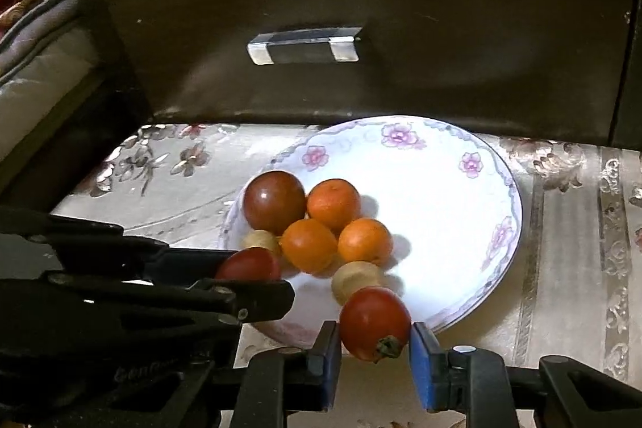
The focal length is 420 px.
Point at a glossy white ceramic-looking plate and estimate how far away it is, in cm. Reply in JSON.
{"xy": [446, 196], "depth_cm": 26.6}
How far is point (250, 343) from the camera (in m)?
0.236
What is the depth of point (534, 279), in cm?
22.6
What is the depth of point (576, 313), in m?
0.207
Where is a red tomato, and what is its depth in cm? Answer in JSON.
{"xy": [374, 327], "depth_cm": 13.5}
